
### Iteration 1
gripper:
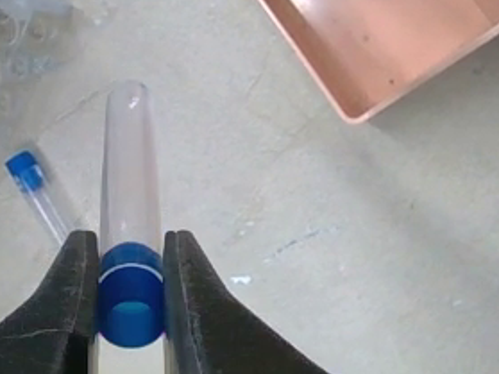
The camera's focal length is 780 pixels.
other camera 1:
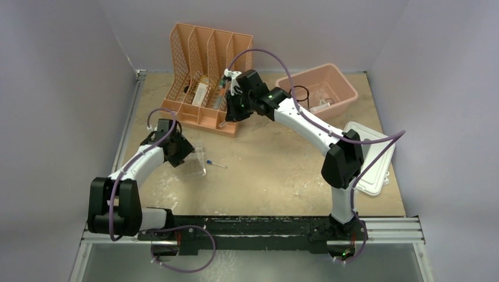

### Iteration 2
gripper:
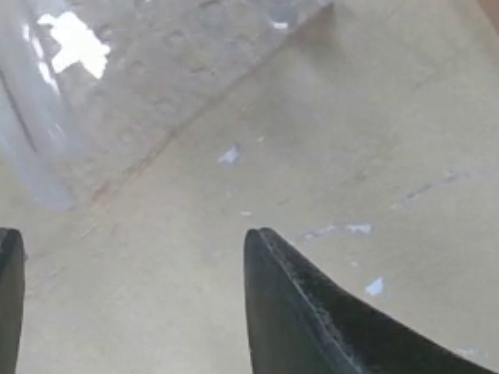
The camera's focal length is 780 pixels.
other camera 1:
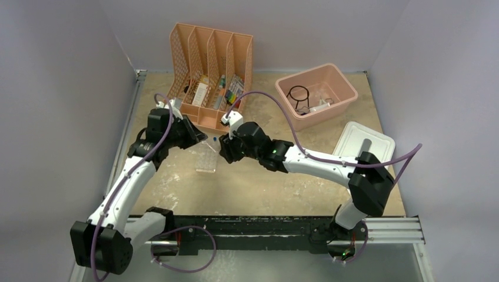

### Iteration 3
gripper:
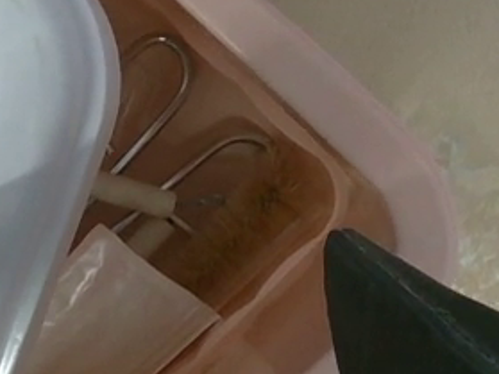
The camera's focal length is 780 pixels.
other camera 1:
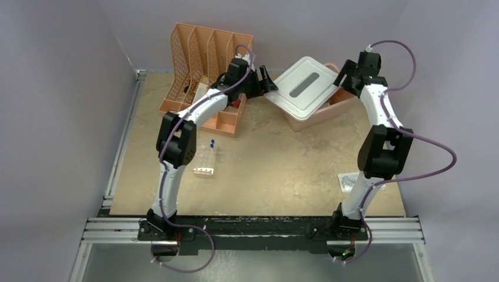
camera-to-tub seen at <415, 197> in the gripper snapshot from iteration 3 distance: 6.4 in
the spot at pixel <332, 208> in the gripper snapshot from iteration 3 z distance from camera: 10.5 in
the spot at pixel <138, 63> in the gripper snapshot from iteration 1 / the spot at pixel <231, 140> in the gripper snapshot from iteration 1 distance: 2.1 in
